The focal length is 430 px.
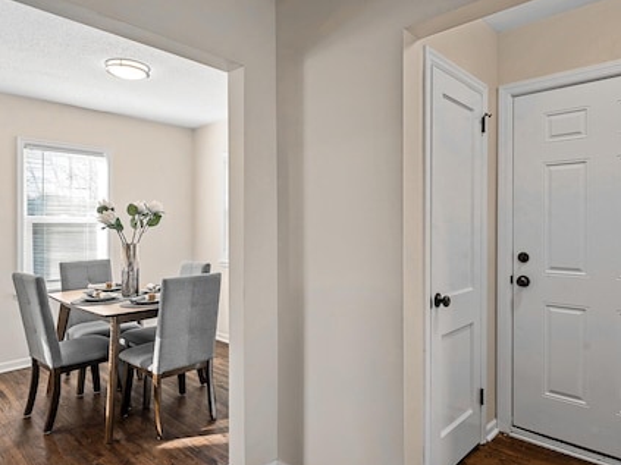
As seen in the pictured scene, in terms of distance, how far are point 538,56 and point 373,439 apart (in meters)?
2.30

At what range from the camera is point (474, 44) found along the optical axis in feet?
7.86

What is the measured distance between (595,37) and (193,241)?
448 centimetres

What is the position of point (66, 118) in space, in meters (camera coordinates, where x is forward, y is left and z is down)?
(4.30, 2.41, -1.13)

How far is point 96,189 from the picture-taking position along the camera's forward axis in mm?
4570

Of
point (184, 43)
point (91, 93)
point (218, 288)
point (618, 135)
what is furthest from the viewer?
point (91, 93)

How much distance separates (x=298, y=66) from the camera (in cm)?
208

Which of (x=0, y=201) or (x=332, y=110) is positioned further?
(x=0, y=201)

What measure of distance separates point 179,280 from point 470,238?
1736 millimetres

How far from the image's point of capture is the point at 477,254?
8.08 ft

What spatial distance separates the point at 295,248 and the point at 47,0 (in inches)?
53.4

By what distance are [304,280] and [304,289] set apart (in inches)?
1.7

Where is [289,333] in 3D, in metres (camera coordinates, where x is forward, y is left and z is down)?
(2.16, 0.10, 0.51)

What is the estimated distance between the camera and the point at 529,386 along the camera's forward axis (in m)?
2.57

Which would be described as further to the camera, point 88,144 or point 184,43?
point 88,144

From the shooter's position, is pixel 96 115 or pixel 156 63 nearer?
pixel 156 63

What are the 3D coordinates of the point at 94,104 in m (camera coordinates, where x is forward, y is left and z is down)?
(4.30, 2.14, -1.27)

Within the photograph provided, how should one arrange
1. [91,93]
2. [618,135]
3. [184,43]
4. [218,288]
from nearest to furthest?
1. [184,43]
2. [618,135]
3. [218,288]
4. [91,93]

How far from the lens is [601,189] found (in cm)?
229

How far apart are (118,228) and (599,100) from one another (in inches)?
128

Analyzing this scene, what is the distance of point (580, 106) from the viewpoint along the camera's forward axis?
236cm

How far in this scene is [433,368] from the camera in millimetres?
2041

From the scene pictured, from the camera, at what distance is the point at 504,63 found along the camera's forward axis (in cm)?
264
